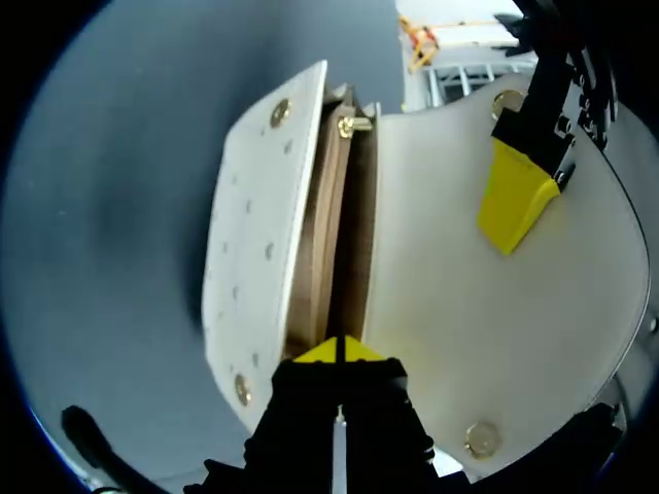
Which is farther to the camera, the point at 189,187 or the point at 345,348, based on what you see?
the point at 189,187

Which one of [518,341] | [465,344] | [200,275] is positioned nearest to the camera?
[518,341]

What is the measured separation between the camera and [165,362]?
13.8cm

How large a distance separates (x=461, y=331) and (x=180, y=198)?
0.692 ft

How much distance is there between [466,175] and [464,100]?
4.5 cm

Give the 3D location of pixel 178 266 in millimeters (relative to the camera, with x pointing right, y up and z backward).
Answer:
(-136, -9, -148)

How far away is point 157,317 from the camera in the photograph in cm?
13.3

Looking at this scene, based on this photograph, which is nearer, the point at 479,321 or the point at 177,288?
the point at 479,321

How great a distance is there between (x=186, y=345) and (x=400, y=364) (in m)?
0.19

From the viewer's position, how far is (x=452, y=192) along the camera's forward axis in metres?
0.09

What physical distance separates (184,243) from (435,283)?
7.26 inches

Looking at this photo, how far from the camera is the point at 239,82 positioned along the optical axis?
0.15 meters

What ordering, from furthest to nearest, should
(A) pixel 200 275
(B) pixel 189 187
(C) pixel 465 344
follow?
(A) pixel 200 275 → (B) pixel 189 187 → (C) pixel 465 344

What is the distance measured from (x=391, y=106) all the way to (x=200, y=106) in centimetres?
35.8

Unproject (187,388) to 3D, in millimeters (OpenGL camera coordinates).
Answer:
(-158, -138, -154)

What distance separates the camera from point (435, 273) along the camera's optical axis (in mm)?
98

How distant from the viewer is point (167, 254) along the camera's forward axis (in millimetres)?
139

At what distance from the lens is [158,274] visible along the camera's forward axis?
133 mm

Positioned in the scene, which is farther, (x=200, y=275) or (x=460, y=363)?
(x=200, y=275)

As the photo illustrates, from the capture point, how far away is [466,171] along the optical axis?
0.08 metres

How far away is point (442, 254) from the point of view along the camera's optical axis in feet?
0.31

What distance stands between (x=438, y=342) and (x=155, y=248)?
0.673ft

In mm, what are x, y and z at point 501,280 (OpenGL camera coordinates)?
(67, -10, -72)
